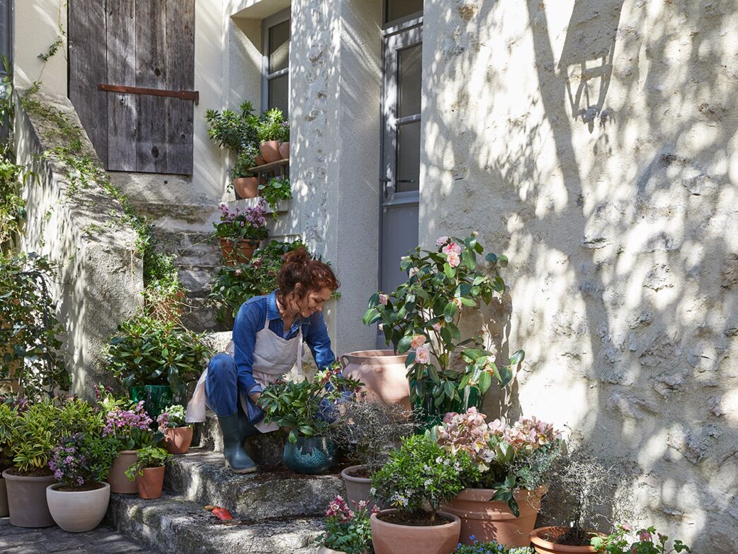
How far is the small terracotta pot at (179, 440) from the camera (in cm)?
548.0
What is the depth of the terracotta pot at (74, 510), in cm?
502.7
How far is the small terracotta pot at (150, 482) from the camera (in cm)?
516.0
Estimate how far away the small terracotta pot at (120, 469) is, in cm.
527.0
